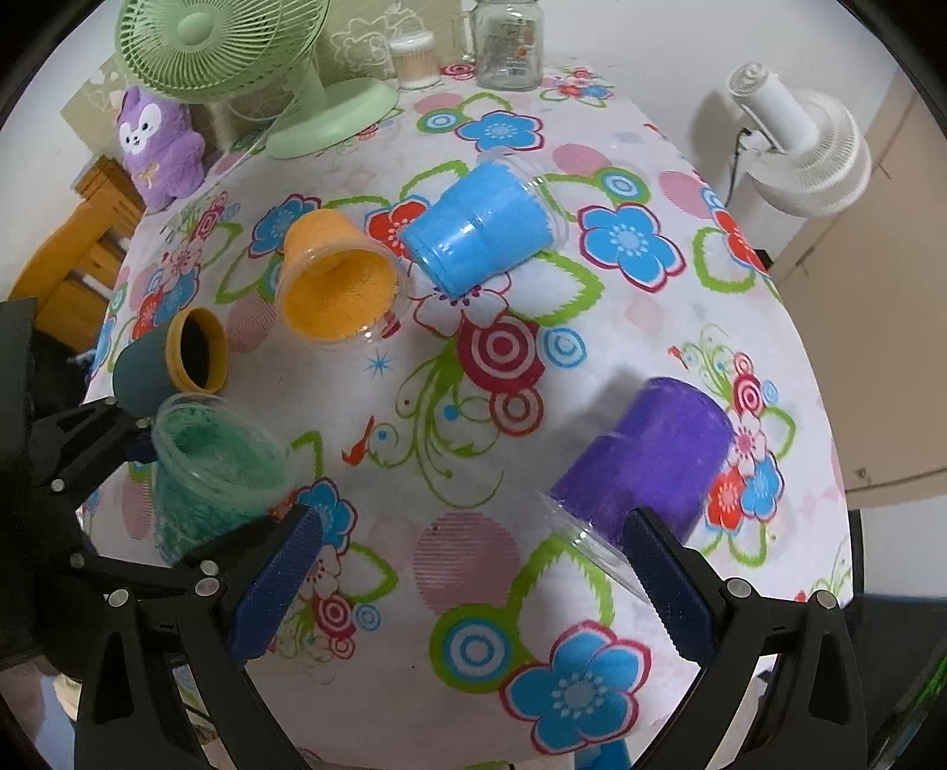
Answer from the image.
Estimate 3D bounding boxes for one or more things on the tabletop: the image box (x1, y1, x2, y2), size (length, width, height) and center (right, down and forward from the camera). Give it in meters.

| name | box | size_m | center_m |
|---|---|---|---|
| blue cup | [401, 147, 568, 299] | [0.082, 0.055, 0.069] | [0.005, -0.085, 0.202] |
| orange cup | [276, 210, 409, 345] | [0.073, 0.066, 0.072] | [-0.076, -0.071, 0.202] |

